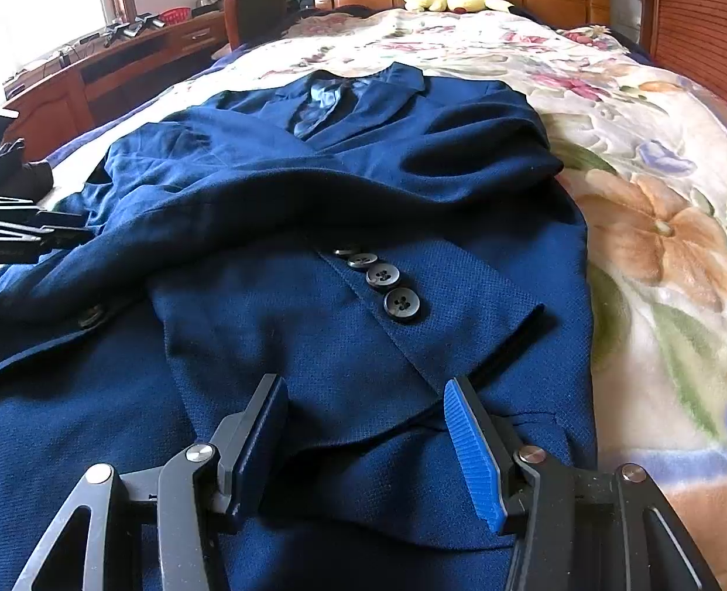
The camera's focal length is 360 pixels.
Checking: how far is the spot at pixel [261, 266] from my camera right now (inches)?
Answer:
roughly 6.3 inches
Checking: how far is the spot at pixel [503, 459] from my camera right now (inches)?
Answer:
roughly 2.9 inches
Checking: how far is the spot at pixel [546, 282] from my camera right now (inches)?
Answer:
roughly 6.0 inches
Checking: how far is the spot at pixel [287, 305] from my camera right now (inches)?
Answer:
roughly 5.7 inches
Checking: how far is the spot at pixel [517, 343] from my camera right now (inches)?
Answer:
roughly 5.1 inches
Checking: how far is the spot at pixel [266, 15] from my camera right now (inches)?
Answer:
roughly 45.9 inches
